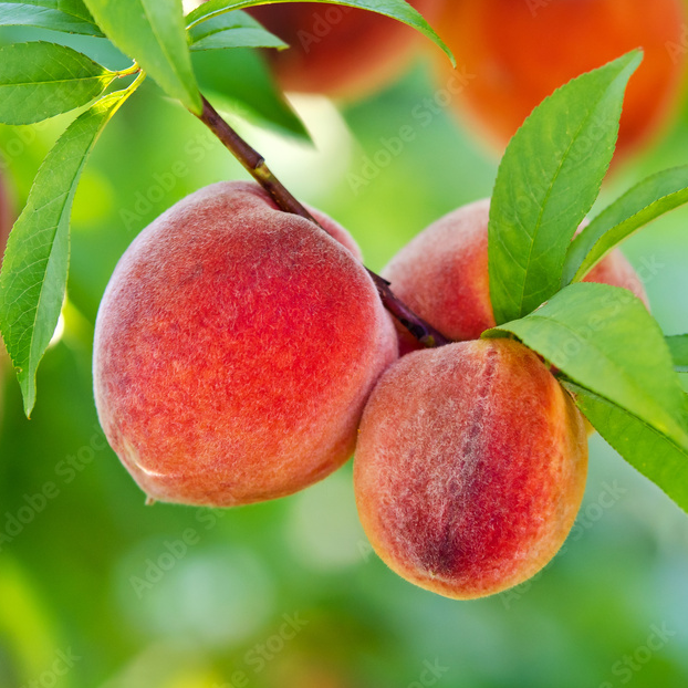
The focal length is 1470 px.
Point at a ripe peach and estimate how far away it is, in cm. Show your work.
Pixel: (235, 350)
Edges: (199, 502), (270, 199)
Span in pixels = √((270 − 199)² + (502 − 199)²) = 311 px
Actual span ≈ 6.9 cm
Distance from the camera = focal length × actual span / span in pixels = 1470 × 6.9 / 311 = 32.6 cm
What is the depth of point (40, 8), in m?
0.32
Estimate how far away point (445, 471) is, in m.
0.32
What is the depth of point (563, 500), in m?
0.33
